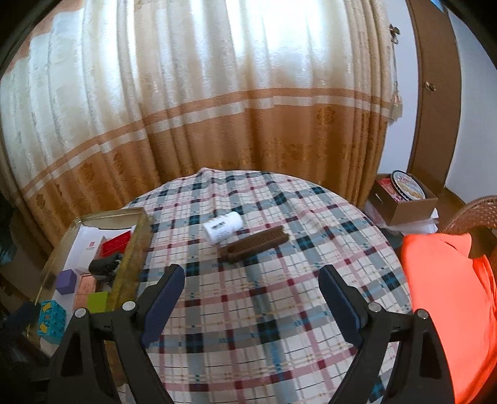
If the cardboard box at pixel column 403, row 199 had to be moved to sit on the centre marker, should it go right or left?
left
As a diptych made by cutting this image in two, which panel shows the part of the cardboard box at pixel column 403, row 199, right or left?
right
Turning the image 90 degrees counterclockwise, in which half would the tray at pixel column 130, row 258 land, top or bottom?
bottom
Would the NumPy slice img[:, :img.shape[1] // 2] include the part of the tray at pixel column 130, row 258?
yes
